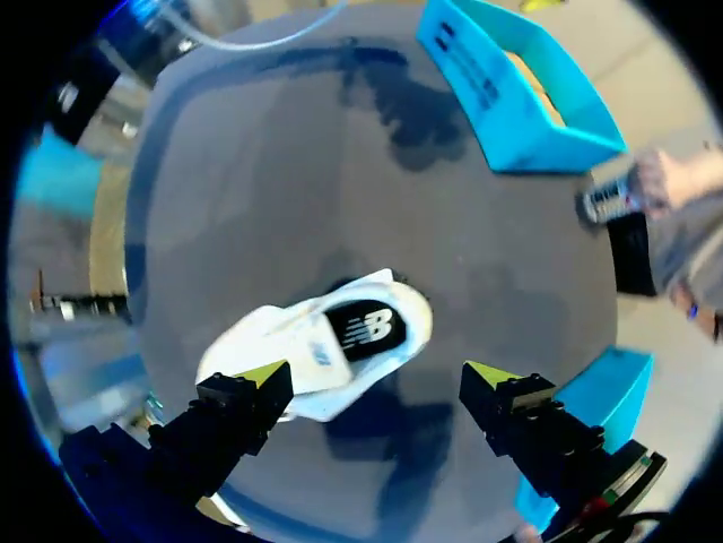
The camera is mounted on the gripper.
[INFO] camera-to-point (x=437, y=333) distance (centimeters): 29
[INFO] camera-to-point (x=513, y=199) distance (centimeters): 31
[INFO] camera-to-point (x=430, y=456) distance (centimeters): 29
